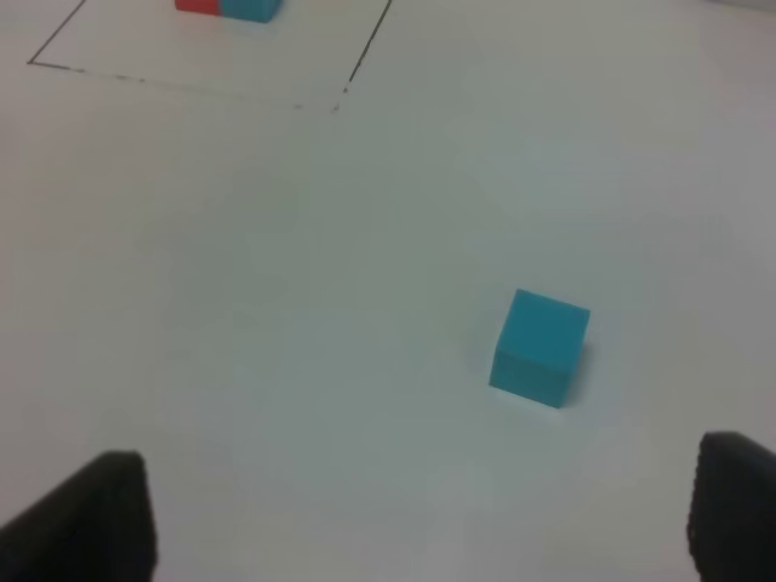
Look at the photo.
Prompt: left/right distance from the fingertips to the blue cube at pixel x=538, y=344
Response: 8.5 cm right, roughly.

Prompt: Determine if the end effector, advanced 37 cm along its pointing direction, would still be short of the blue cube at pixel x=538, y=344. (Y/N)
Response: N

